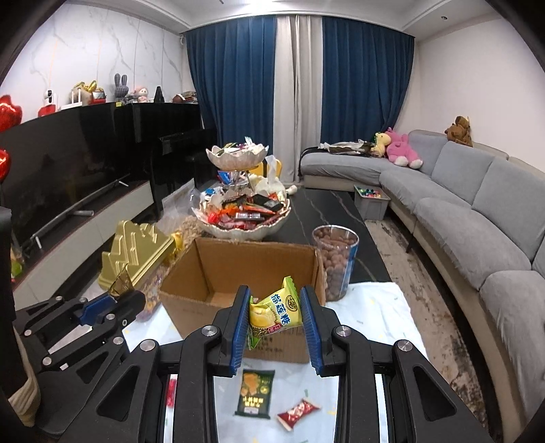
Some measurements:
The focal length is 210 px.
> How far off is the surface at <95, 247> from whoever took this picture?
About 97.5 cm.
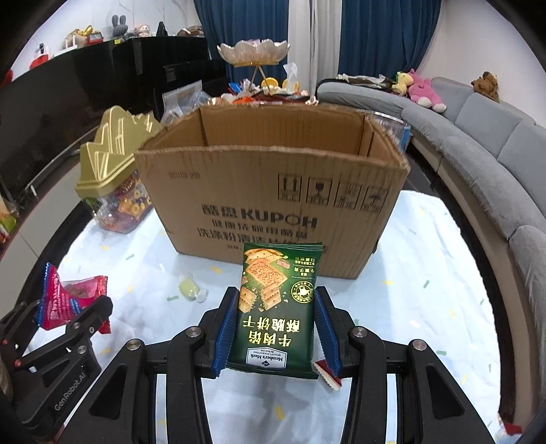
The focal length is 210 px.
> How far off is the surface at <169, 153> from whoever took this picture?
About 14.1 cm.
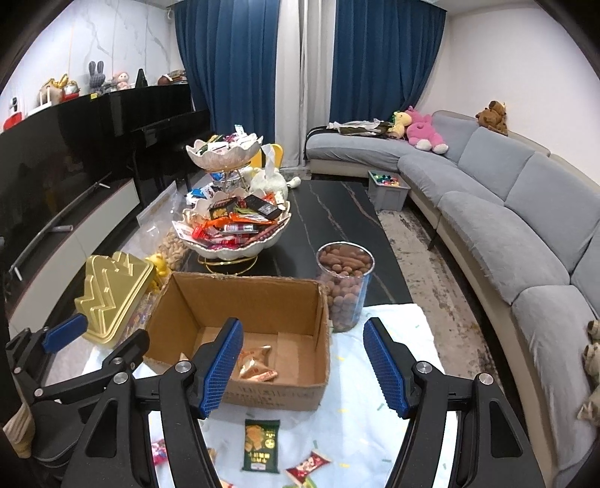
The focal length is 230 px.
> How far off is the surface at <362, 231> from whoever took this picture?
About 68.3 cm.
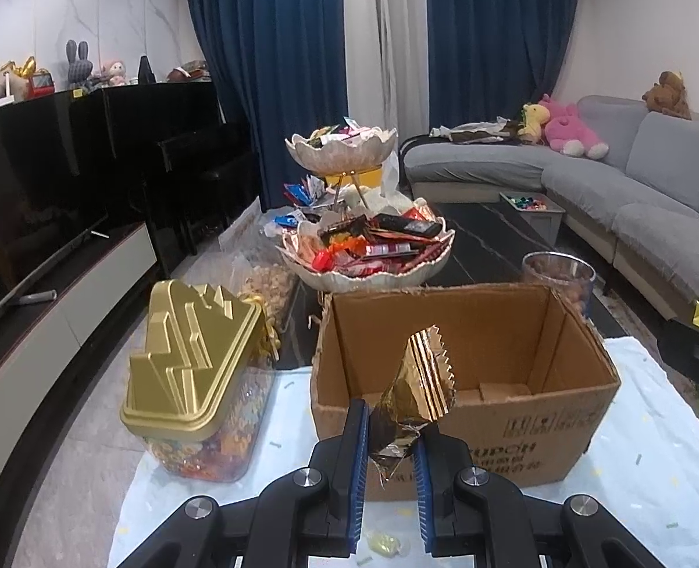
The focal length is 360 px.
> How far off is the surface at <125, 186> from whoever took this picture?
About 144.8 cm.
